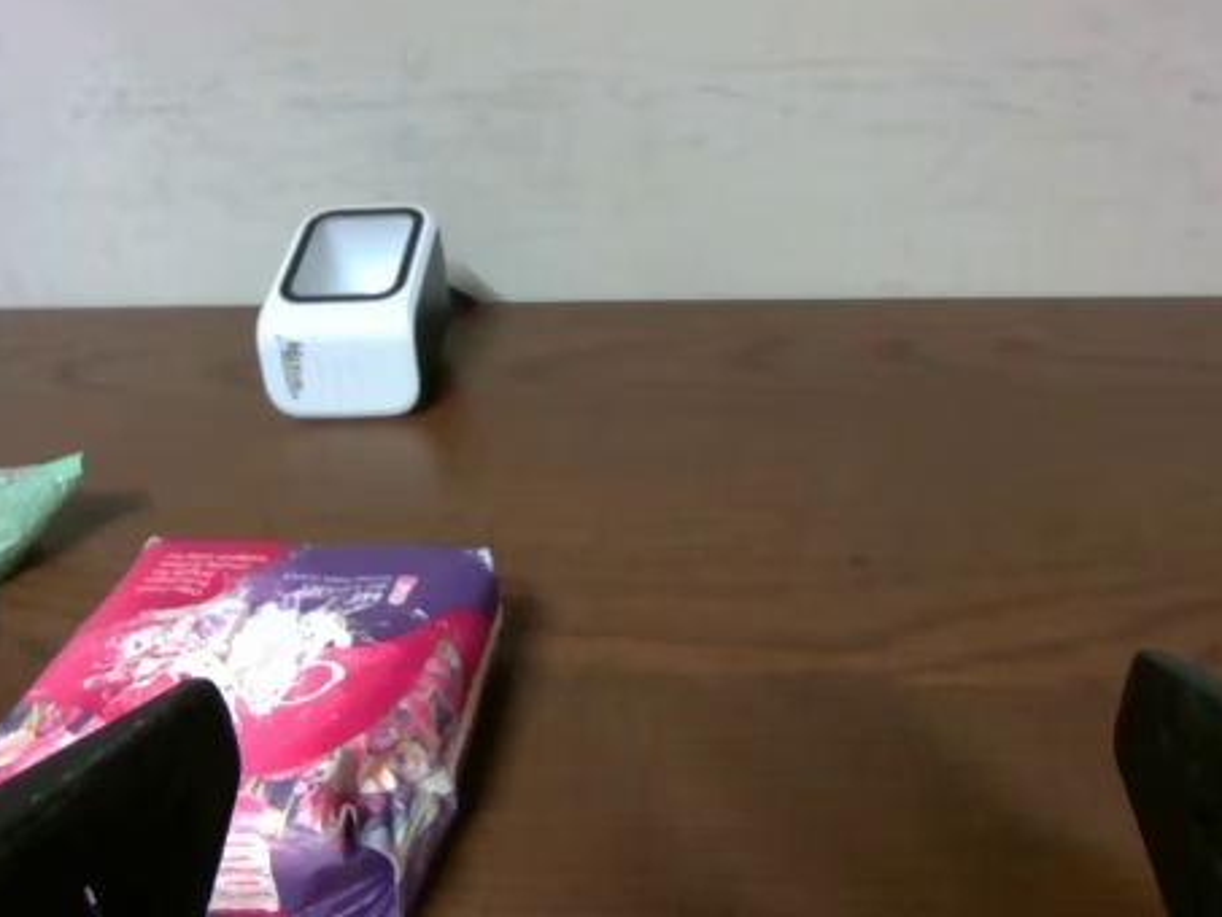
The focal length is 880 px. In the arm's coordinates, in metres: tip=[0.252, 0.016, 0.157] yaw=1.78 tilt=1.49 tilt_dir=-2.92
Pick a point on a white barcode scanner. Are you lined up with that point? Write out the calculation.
White barcode scanner: pixel (357, 306)
Spot straight below the gripper: below the image
Gap right in the image ≈ -0.171 m
Gap up in the image ≈ 0.375 m
Image right, in the arm's axes = (cos(yaw), sin(yaw)) = (cos(1.78), sin(1.78)) = (-0.208, 0.978)
Image up, in the arm's axes = (-sin(yaw), cos(yaw)) = (-0.978, -0.208)
Move = gap right × image right + gap up × image up = -0.171 × (-0.208, 0.978) + 0.375 × (-0.978, -0.208) = (-0.331, -0.245) m
New position = tip + move = (0.252, 0.016) + (-0.331, -0.245) = (-0.079, -0.229) m
Distance to move = √((-0.331)² + (-0.245)²) = 0.412 m
Lined up (within 0.02 m)? 0.412 ≥ 0.02, so no
